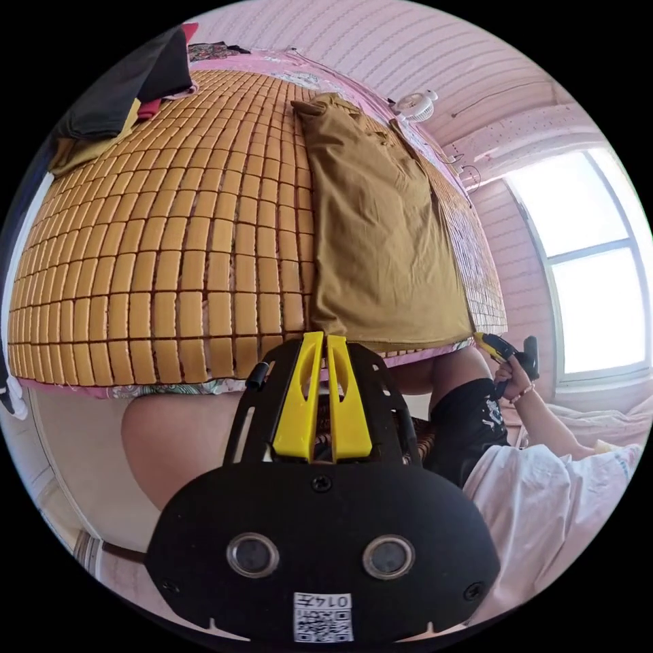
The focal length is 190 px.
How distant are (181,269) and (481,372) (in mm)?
632

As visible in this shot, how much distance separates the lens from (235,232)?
0.169m

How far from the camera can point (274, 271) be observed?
18.8 cm

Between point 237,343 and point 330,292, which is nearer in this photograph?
point 237,343

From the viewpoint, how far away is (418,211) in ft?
1.254

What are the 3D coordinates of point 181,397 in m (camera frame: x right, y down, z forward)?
(-0.145, 0.063, 0.149)

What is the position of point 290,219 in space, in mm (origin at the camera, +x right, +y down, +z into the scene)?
(-46, -138, 206)

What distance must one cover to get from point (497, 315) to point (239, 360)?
1.057 meters

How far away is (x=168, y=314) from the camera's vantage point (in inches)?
5.10

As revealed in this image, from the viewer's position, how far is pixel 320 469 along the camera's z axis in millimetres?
50

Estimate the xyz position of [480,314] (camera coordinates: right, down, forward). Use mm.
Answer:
(523, -65, 534)

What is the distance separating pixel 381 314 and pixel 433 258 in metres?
0.242

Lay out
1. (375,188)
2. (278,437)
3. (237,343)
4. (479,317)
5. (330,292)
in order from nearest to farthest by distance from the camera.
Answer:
(278,437)
(237,343)
(330,292)
(375,188)
(479,317)

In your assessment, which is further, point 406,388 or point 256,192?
point 406,388

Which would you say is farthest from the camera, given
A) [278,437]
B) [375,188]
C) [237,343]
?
[375,188]

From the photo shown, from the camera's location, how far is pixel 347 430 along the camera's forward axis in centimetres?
6.6

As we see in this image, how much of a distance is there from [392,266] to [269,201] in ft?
0.669

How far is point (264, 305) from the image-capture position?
0.177 metres

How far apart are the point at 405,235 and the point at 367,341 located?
23.6cm

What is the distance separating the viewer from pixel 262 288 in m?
0.178

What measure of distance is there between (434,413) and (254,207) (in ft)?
1.795

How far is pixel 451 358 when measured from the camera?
0.480 m

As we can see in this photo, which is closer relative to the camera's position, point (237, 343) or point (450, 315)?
point (237, 343)
